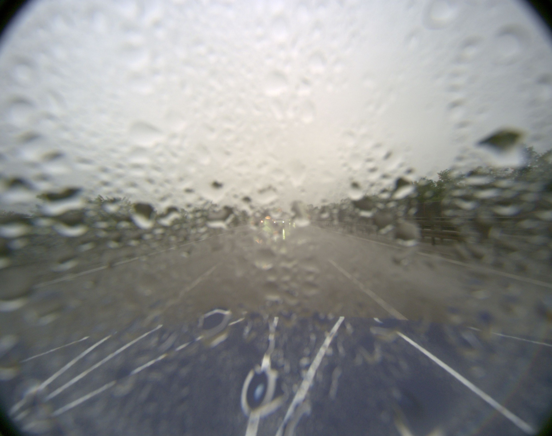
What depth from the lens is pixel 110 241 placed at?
11390mm

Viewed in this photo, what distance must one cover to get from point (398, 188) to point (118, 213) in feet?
182

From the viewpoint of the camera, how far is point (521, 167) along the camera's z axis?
24956 millimetres

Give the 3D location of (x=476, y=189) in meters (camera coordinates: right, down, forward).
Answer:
(31.31, -4.86, 30.46)

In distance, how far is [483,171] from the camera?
30.6m

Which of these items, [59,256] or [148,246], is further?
[148,246]

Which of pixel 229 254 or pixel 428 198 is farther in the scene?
pixel 428 198

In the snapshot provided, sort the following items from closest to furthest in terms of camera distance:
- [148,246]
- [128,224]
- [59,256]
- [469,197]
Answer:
[59,256] → [148,246] → [128,224] → [469,197]

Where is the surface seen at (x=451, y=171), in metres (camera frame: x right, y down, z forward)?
(32.69, -9.09, 36.27)

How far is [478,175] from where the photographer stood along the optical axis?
30634 mm

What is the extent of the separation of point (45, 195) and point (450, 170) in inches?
2179

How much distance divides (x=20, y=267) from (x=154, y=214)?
74.4 feet

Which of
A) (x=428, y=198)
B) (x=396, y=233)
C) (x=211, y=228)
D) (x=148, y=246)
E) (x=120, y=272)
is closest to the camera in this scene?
(x=120, y=272)

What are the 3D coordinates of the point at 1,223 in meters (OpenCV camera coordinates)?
(-80.17, 1.08, 56.43)

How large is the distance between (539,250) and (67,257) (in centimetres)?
1456

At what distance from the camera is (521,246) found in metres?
2.40

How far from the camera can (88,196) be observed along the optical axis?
1985 centimetres

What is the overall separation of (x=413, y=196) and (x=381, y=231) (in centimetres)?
3769

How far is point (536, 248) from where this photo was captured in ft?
8.04

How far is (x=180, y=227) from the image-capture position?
19491 millimetres

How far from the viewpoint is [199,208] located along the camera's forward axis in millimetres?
52521

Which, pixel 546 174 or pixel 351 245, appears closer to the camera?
pixel 351 245

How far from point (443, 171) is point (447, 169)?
2.43 ft
